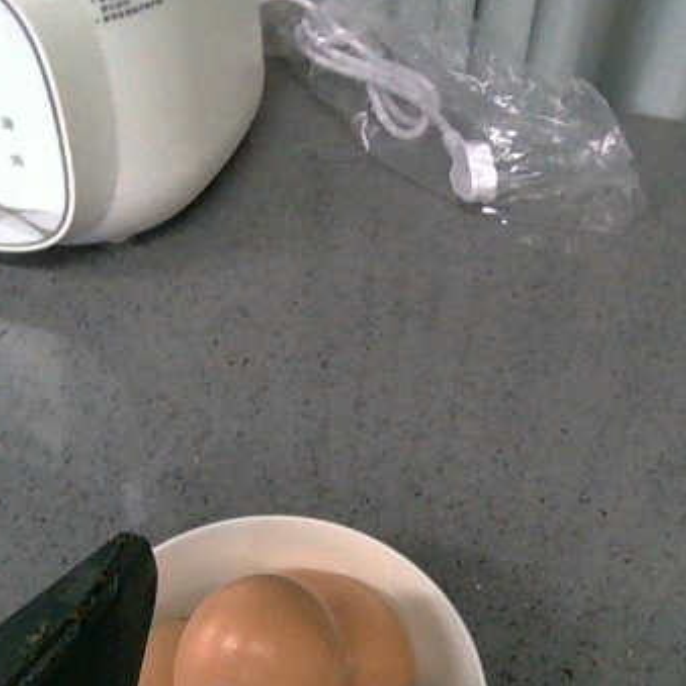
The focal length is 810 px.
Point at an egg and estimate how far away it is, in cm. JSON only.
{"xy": [262, 664], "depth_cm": 18.6}
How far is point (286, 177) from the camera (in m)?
0.478
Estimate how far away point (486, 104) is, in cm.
45.8
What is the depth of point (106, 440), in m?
0.326
